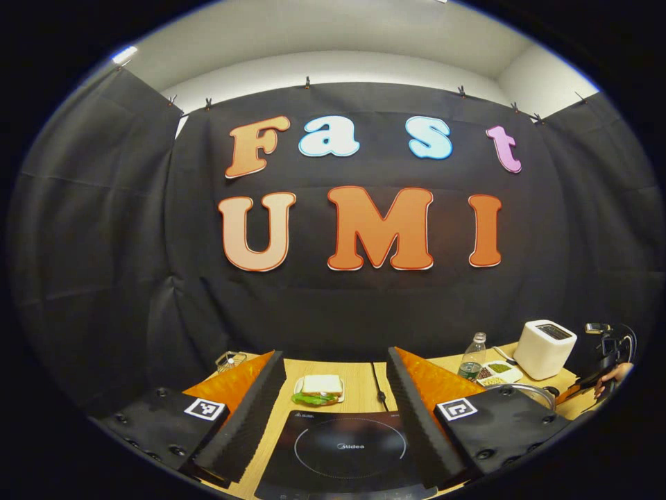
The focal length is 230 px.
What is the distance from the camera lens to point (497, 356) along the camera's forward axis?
1.859ft

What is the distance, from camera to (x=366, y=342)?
0.75 m

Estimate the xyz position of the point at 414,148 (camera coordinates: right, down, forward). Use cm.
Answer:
(30.0, -42.6, 70.0)

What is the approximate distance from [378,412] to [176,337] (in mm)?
822

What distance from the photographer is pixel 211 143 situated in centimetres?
80.7

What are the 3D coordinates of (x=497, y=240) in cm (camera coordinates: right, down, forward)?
(61.6, -4.2, 66.3)

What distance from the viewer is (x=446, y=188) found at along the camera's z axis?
67.9 cm

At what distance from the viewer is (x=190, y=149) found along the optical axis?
2.576 feet

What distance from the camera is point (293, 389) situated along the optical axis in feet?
1.71

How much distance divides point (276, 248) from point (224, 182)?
0.39 m

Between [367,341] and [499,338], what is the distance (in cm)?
58.7

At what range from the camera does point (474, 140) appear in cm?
65.7

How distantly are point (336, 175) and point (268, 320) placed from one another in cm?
66.2

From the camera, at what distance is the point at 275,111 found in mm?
794

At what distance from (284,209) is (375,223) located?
12.43 inches

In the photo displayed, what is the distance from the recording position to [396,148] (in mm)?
708

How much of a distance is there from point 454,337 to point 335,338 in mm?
464

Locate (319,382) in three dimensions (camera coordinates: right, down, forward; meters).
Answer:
(-0.038, 0.421, 0.516)
